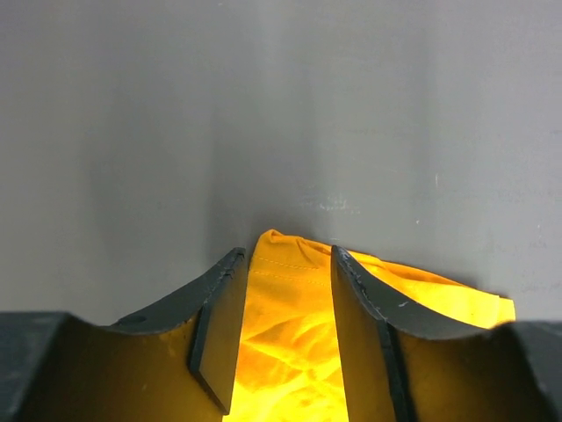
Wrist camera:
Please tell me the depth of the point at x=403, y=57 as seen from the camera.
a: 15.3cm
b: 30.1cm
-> a
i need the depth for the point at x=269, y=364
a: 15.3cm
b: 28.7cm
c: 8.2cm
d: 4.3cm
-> a
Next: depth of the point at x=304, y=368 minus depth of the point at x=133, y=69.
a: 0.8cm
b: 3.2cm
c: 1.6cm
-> b
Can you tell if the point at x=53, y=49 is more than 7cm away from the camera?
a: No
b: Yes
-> b
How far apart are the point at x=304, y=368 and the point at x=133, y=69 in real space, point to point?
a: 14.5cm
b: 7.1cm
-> a
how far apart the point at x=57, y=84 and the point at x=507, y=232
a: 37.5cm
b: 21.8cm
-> b
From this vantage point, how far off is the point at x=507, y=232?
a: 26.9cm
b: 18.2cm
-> b
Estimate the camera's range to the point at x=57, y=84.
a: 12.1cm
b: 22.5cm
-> a
